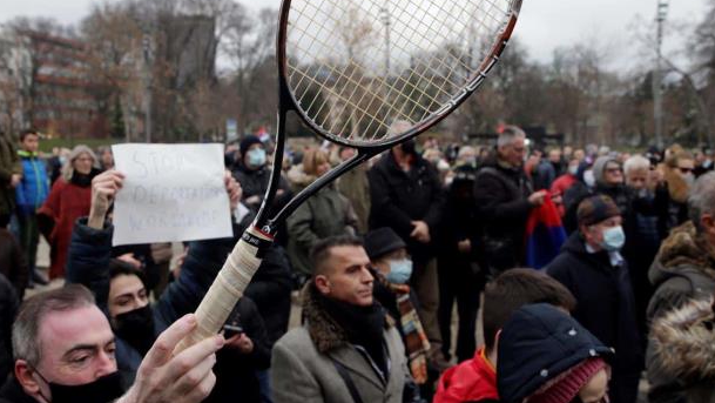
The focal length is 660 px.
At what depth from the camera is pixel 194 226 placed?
263 cm

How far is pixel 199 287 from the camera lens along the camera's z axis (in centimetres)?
334

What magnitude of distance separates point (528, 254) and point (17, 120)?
4527 cm

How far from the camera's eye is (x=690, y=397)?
8.44 feet

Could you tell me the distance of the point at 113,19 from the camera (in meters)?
36.4

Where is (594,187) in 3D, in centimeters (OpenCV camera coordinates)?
(248, -15, 711)

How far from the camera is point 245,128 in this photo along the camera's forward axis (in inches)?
1619

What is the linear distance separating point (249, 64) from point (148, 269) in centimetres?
4364

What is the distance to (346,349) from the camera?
3.07 metres

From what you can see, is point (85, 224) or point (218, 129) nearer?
point (85, 224)

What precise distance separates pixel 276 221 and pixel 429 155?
10.2 metres

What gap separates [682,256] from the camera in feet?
11.7

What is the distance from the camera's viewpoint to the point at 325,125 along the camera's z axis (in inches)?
71.4

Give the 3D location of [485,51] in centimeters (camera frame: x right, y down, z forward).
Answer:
(36, -43, 190)

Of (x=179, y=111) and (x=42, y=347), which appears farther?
(x=179, y=111)

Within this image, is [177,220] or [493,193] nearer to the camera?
[177,220]

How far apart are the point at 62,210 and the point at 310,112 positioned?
18.3 ft

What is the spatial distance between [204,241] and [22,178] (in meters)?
6.19

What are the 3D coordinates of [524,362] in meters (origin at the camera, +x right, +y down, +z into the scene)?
(0.53, 0.52, 2.18)

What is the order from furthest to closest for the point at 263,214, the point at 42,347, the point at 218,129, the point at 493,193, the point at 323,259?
the point at 218,129
the point at 493,193
the point at 323,259
the point at 42,347
the point at 263,214

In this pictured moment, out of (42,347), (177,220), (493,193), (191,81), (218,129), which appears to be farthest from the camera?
(191,81)

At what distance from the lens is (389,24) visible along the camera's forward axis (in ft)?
6.50

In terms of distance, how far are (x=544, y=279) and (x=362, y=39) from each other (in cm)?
153
